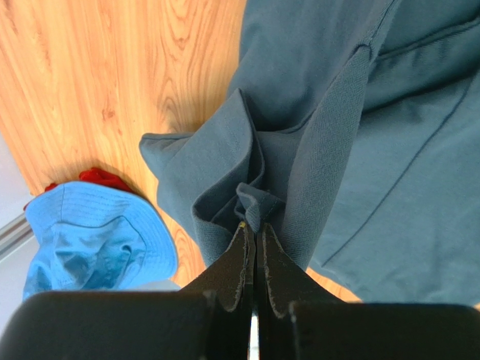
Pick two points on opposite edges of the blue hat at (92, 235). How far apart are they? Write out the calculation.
Actual size ~ 16.9 cm
Edges: (38, 241), (166, 228)
Size in the image = sqrt((166 - 38)**2 + (241 - 228)**2) = 129 px
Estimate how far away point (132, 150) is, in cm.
35.8
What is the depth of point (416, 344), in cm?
3.0
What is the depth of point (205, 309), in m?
0.032
